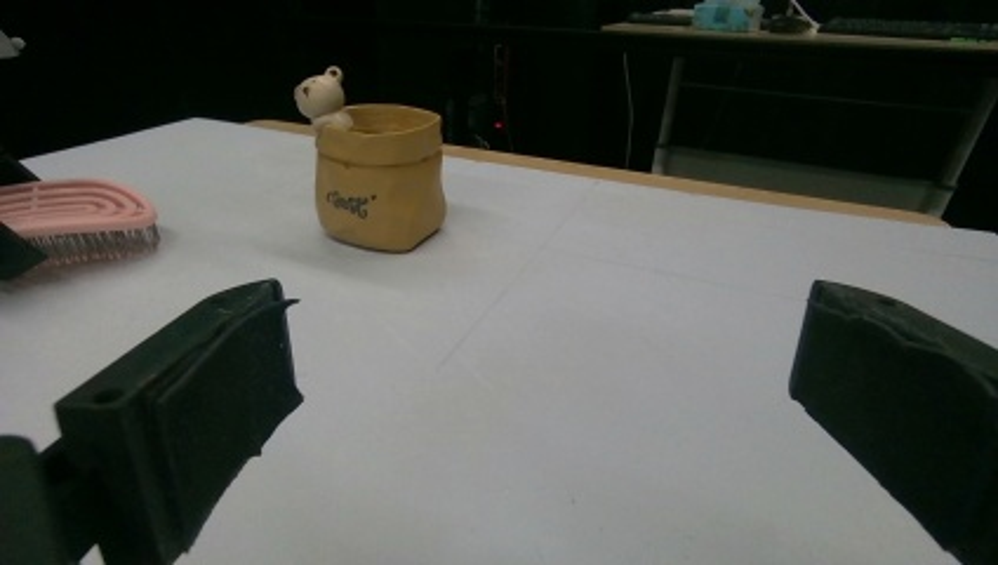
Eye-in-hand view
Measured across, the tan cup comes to 3.0 in.
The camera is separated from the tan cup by 11.9 in.
